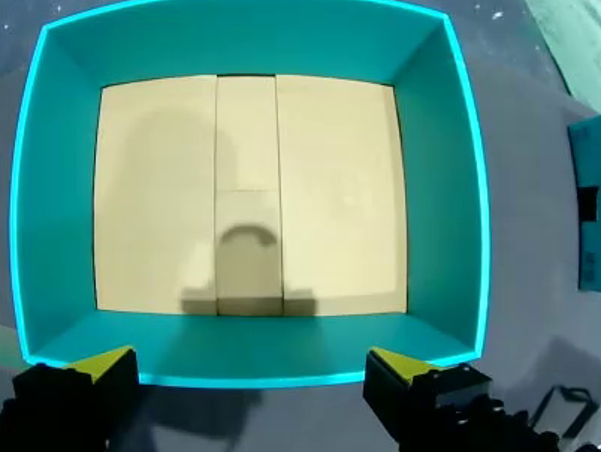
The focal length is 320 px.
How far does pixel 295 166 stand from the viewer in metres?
0.332

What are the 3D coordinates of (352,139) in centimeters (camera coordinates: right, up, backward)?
(5.9, 9.6, -34.2)

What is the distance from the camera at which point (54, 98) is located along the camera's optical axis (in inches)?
8.17

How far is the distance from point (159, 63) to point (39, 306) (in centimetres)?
26.7

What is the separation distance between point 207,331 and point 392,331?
17.1 centimetres

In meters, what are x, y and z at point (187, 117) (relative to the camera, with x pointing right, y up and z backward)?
(-0.120, 0.120, -0.316)

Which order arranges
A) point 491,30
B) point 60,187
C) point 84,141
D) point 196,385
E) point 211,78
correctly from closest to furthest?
point 196,385
point 60,187
point 84,141
point 211,78
point 491,30

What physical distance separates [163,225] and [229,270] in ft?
0.278

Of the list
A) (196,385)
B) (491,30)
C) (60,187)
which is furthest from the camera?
(491,30)

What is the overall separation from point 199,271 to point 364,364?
0.629 feet

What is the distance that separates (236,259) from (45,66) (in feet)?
0.896

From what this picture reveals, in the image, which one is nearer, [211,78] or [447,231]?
[447,231]

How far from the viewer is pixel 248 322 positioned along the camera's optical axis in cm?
30.0

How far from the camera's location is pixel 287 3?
0.711 ft

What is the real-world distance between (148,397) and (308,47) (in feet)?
1.398

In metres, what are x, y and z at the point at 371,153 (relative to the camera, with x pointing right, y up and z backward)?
(0.081, 0.082, -0.345)

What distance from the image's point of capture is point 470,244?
232 mm

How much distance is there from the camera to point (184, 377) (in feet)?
0.591

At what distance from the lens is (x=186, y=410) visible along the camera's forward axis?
31.0 cm

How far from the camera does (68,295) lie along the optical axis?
238 mm

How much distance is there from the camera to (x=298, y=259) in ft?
1.083

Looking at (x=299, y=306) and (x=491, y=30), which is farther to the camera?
(x=491, y=30)

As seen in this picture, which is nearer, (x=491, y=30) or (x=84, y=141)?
(x=84, y=141)
